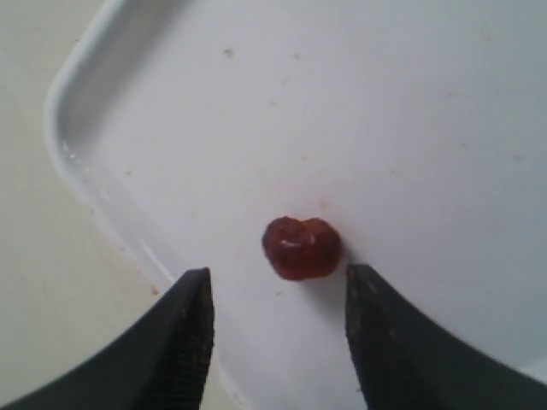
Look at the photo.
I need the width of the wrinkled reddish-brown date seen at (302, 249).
~24 millimeters
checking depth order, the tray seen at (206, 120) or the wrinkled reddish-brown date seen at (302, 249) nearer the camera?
the wrinkled reddish-brown date
